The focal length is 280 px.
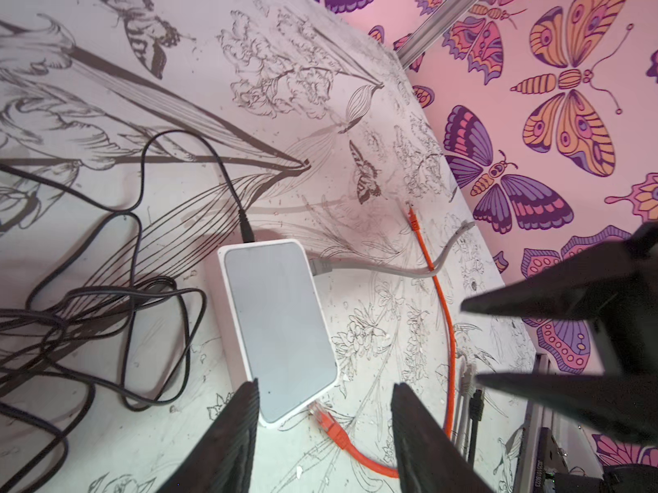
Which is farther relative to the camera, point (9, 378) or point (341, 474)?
point (341, 474)

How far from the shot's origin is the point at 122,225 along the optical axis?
0.518ft

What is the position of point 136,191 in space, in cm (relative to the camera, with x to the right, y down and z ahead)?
(-11.9, -3.2, 16.9)

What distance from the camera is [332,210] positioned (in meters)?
0.293

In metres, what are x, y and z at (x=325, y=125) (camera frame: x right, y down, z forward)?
(-0.005, -0.140, 0.340)

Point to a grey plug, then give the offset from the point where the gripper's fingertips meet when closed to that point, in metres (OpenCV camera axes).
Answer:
(321,266), offset (-0.005, -0.033, 0.142)

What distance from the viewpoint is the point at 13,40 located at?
5.93 inches

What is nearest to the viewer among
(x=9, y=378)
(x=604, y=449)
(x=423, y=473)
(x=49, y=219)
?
(x=423, y=473)

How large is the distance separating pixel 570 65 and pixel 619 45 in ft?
0.204

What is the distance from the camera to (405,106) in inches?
22.31

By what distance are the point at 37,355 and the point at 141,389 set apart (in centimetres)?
4.5

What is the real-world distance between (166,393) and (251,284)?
0.226 feet

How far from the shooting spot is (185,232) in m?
0.181

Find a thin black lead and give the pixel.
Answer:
(245,226)

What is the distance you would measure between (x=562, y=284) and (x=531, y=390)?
5.4cm

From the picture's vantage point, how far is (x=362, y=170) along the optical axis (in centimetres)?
36.3

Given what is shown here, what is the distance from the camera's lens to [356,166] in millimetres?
356

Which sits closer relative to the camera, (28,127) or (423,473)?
(423,473)

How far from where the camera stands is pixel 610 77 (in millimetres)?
486
